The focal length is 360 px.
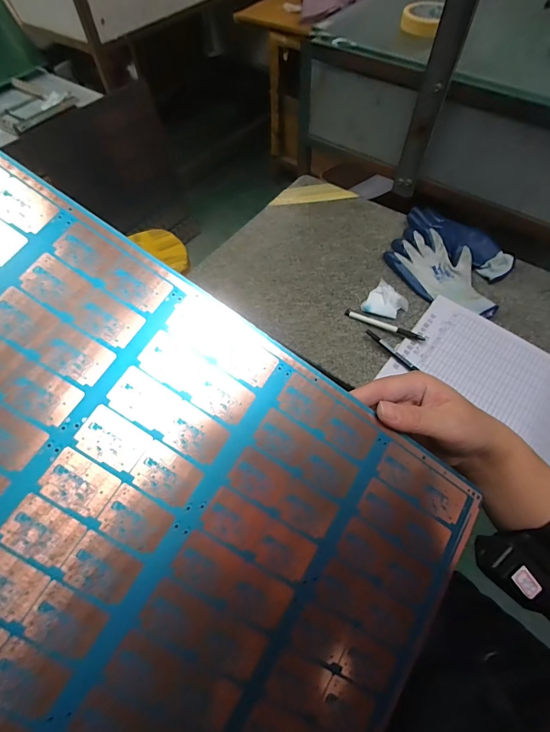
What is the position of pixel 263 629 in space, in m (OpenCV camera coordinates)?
(-0.007, 0.158, 0.215)

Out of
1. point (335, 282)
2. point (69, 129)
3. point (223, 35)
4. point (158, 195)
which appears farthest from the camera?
point (223, 35)

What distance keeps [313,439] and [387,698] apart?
0.170 m

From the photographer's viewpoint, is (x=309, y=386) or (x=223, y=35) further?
(x=223, y=35)

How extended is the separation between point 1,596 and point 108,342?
0.144 m

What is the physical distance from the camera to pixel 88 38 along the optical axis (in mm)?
966

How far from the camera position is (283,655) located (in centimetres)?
21.7

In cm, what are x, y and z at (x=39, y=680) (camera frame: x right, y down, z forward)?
(-12.0, 16.1, 18.3)

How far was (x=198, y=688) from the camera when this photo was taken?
0.200 metres

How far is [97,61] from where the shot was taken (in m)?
1.009

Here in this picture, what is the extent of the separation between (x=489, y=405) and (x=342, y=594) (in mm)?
404

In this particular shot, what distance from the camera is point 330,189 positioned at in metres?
0.784

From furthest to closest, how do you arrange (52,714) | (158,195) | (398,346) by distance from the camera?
(158,195)
(398,346)
(52,714)

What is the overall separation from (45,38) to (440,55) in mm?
1222

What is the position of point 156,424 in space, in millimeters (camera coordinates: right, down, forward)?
(-73, 36, 220)

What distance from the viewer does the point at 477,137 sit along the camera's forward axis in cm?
61.2

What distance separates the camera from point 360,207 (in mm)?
751

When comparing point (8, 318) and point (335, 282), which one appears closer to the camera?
point (8, 318)

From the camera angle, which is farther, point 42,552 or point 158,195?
point 158,195

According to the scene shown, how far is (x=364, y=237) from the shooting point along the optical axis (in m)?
0.712

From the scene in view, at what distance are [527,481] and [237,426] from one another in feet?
0.784

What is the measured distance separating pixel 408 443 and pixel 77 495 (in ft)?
0.711

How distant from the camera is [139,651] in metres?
0.196
